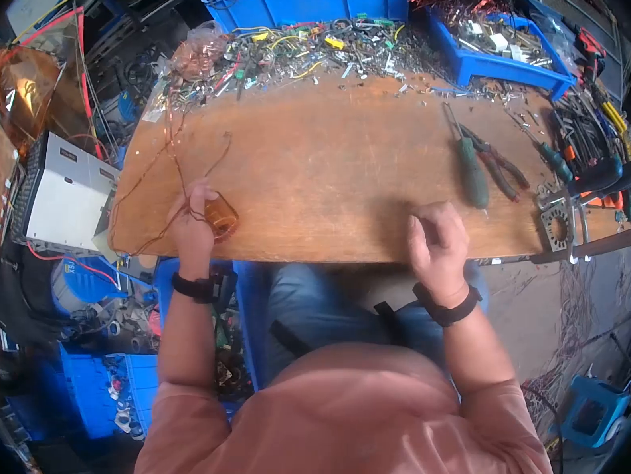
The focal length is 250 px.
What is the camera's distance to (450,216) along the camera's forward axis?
9.61 inches

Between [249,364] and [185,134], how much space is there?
2.125 ft

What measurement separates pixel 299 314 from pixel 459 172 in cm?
41.6

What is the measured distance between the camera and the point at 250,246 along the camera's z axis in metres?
0.377

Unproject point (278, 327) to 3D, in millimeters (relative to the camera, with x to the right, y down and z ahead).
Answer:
(-79, 193, 498)

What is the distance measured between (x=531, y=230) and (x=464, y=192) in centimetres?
14.4

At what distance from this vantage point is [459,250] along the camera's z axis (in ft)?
0.797

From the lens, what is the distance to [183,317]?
29.3cm

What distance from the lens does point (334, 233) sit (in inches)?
13.77

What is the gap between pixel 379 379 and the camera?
0.853 ft

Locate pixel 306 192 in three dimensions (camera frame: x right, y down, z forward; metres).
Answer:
(-0.013, -0.067, 0.371)

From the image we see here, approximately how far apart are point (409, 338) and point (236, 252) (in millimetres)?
327

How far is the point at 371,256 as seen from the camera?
0.335 metres

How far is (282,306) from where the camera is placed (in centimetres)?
55.0

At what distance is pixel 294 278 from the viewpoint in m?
0.600

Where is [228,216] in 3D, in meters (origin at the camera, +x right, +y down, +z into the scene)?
(-0.126, -0.029, 0.342)
